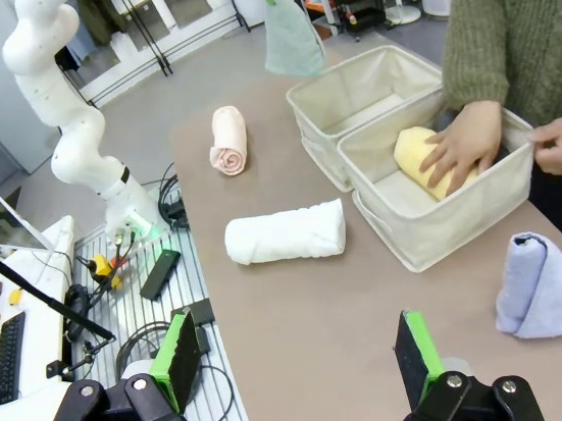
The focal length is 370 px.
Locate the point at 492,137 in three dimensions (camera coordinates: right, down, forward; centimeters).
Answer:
(32.1, -11.4, 49.3)

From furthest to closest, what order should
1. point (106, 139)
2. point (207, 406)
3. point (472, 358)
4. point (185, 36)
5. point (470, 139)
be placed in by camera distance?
1. point (185, 36)
2. point (106, 139)
3. point (207, 406)
4. point (470, 139)
5. point (472, 358)

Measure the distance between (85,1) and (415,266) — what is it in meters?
3.871

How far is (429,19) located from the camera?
2.787m

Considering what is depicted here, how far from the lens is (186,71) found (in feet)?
12.011

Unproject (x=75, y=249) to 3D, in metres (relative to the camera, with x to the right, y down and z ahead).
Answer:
(-0.734, 0.134, 1.178)

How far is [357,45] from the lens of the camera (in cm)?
281.9

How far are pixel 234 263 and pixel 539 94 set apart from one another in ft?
2.140

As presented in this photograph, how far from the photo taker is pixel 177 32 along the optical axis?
3705mm

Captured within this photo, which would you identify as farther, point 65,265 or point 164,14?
point 164,14

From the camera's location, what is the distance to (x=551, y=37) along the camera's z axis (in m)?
0.420

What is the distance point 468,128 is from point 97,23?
3.823m

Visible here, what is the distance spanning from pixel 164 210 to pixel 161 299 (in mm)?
286

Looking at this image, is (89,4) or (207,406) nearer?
(207,406)

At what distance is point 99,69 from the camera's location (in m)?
3.643

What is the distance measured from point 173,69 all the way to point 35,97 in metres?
3.501

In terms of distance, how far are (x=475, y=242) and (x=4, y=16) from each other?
4268 mm

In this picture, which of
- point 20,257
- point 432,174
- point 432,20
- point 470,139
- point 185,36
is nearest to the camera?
point 470,139

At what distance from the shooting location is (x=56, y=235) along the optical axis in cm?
115.9

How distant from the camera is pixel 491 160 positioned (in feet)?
1.689

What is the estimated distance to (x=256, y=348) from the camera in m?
0.582

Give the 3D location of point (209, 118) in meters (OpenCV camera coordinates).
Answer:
(-0.220, -0.283, 1.101)

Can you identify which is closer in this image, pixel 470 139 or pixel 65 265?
pixel 470 139
